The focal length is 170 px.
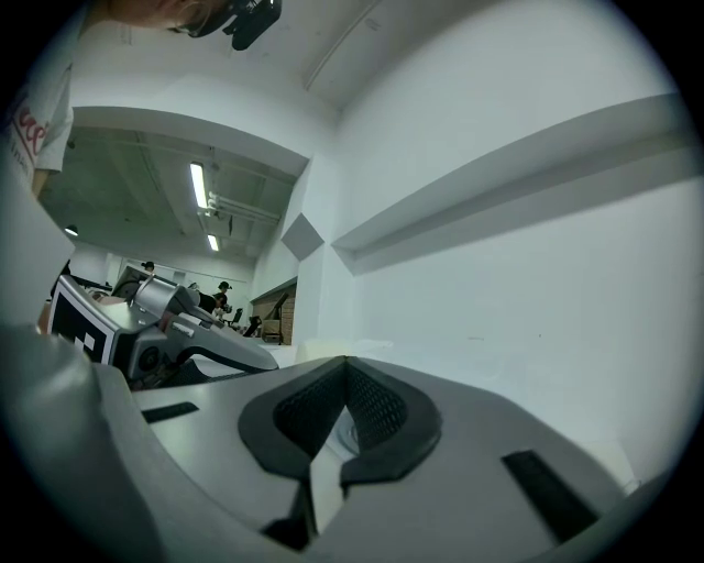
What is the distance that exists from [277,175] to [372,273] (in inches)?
101.66

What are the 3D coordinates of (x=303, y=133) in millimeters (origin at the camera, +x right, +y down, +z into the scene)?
(-372, -1111, 1021)

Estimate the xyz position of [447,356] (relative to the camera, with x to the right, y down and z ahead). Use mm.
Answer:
(304, 253, 455)

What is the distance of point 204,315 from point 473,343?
0.59 m

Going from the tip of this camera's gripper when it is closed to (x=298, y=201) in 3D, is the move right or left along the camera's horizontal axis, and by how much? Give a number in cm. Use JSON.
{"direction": "left", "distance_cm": 31.3}

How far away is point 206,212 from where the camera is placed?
253.4cm

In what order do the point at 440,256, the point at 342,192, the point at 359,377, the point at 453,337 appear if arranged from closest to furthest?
the point at 359,377
the point at 453,337
the point at 440,256
the point at 342,192

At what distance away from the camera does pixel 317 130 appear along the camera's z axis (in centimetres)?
111.4

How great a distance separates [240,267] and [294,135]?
5.34 metres

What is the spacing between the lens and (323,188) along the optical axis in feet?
3.06

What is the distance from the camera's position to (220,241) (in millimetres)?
4238

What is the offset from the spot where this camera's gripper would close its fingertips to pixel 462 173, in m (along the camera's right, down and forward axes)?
(0.320, -0.346, 0.264)

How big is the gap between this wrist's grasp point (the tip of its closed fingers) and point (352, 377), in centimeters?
1.7

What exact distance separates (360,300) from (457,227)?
55.7 cm

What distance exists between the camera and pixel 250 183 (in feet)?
8.28

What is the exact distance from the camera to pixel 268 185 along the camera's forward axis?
2.47m

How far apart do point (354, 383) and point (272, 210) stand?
3.75 metres

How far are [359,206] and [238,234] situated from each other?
187.49 inches

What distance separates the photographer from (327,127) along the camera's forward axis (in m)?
1.20

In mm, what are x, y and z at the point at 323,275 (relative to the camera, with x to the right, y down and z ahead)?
(-137, -9, 825)

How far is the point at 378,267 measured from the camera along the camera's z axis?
78.7 cm

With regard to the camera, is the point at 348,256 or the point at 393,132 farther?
the point at 348,256

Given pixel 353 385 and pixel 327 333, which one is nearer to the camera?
pixel 353 385

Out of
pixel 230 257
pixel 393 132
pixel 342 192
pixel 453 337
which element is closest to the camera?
pixel 453 337

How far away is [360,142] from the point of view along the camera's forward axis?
844 millimetres

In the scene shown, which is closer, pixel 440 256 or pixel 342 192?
pixel 440 256

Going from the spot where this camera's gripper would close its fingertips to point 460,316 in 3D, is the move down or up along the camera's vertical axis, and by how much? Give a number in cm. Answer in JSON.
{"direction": "down", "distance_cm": 6.7}
